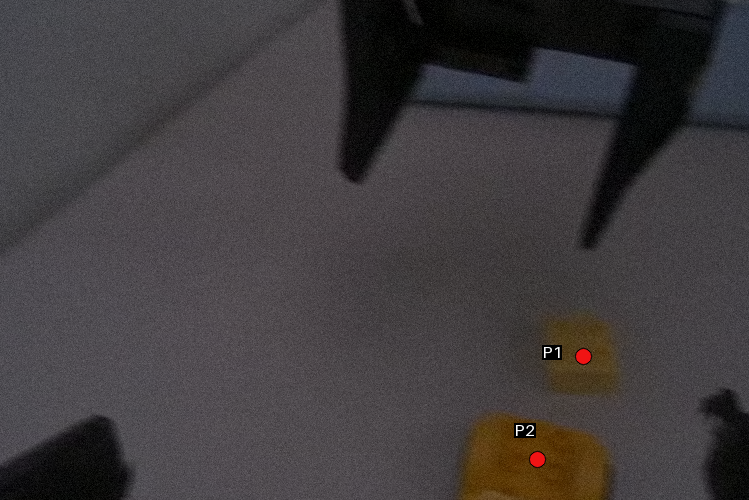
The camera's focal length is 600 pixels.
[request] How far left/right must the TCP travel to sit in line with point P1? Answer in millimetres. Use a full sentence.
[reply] Compared with the fingertips, point P1 sits off to the side by 83 millimetres to the right.
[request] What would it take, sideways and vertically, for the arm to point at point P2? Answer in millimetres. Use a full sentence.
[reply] Depth aside, aligning with point P2 needs a move of 51 millimetres to the right and 122 millimetres down.
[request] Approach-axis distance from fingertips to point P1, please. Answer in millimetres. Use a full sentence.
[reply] Depth-wise, along the approach, point P1 lies in front of the fingers by 167 millimetres.
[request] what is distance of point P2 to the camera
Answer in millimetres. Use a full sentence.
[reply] In this image, the depth of point P2 is roughly 248 millimetres.
